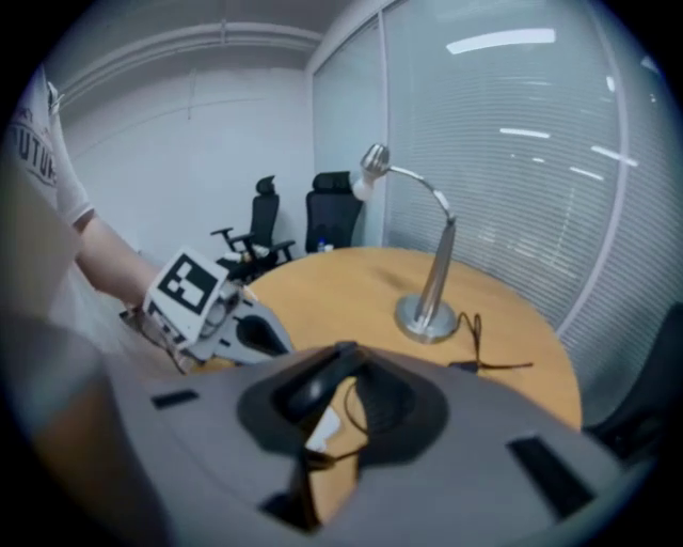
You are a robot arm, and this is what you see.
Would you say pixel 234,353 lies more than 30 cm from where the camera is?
No.
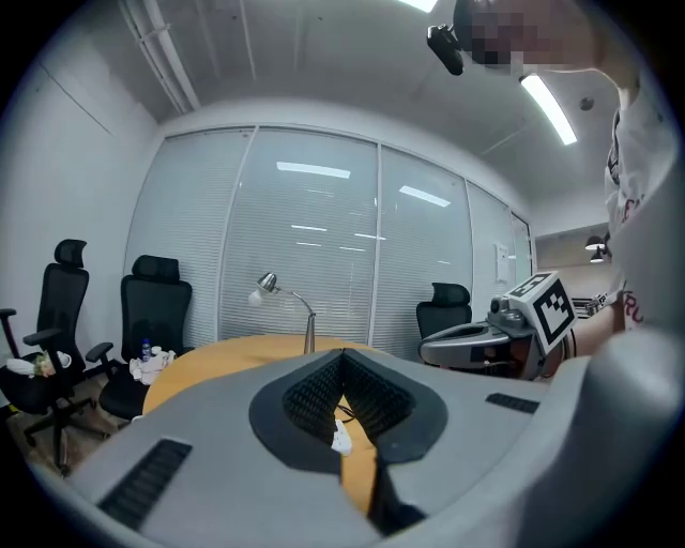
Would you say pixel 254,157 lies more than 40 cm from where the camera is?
Yes.
